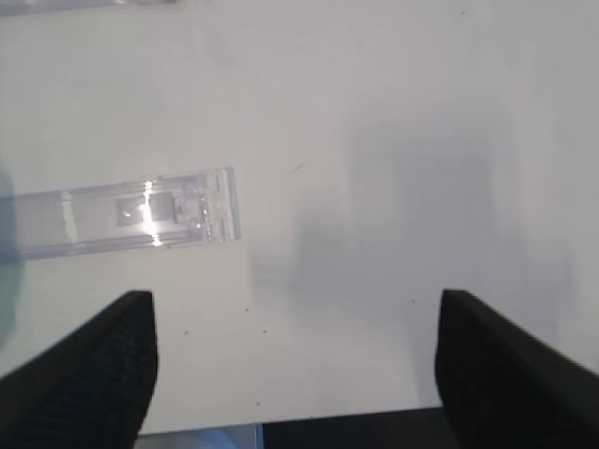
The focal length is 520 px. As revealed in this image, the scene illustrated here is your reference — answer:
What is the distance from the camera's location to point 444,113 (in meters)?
0.276

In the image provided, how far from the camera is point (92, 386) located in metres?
0.088

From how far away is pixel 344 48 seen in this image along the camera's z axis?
273 mm

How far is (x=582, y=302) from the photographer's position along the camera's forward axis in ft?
0.925

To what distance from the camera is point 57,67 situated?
270 mm

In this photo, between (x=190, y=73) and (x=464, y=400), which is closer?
(x=464, y=400)

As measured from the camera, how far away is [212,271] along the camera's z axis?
0.904 ft

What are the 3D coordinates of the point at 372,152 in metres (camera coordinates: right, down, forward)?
(0.038, -0.038, 0.276)

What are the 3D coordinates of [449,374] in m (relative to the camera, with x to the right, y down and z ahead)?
(0.032, 0.032, 0.114)

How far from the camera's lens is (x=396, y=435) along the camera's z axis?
0.961 ft

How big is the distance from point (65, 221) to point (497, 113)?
0.232 metres

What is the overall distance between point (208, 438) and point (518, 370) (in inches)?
10.11

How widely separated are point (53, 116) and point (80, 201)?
0.046 meters

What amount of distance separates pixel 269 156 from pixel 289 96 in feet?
0.108

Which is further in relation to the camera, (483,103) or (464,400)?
(483,103)

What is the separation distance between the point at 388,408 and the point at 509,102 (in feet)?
0.568

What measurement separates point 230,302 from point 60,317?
0.087 metres

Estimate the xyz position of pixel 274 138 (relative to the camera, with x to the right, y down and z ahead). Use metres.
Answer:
(-0.013, -0.045, 0.274)

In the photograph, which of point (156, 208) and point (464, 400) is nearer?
point (464, 400)

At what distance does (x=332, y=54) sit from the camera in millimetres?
273

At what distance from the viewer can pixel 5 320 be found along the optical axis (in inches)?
10.74
